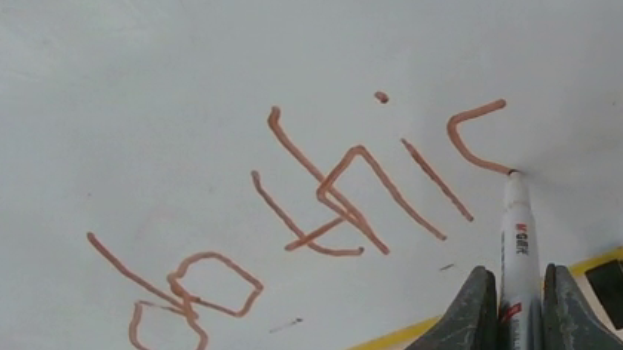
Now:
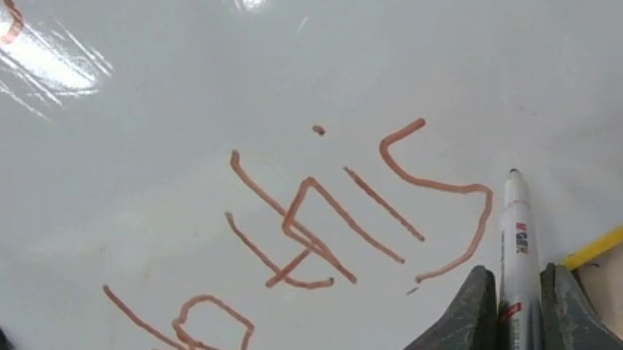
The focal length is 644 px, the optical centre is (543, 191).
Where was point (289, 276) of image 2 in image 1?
[314, 242]
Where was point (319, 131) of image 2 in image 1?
[382, 98]
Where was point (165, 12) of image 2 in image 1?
out of view
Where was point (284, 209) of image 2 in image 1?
[322, 175]
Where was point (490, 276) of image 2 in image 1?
on the gripper
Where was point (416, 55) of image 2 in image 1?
[517, 30]
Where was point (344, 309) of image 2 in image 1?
[370, 278]
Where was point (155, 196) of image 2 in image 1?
[168, 145]
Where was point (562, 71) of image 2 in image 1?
out of view
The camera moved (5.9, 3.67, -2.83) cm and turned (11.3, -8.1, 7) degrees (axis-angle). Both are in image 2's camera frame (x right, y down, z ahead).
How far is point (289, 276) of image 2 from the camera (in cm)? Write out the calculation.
In image 1: (314, 242)
Lens distortion: small
Without the rotation = (314, 242) rotated by (-11.3, 8.1, -7) degrees = (421, 391)
Parallax in x = 421 − 289 = 132 px
Pixels from centre = 421 − 543 = -122 px
Depth = (focal length × move right − pixels from centre × move ahead) / parallax = (644 × 5.9 − (-122) × (-2.83)) / 132 = (3799.6 − 345.26) / 132 = 3454.34 / 132 = 26.2 cm
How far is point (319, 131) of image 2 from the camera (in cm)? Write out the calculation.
In image 1: (382, 98)
Lens distortion: small
Without the rotation = (382, 98) rotated by (-11.3, 8.1, -7) degrees = (475, 240)
Parallax in x = 475 − 319 = 156 px
Pixels from centre = 475 − 543 = -68 px
Depth = (focal length × move right − pixels from centre × move ahead) / parallax = (644 × 5.9 − (-68) × (-2.83)) / 156 = (3799.6 − 192.44) / 156 = 3607.16 / 156 = 23.1 cm
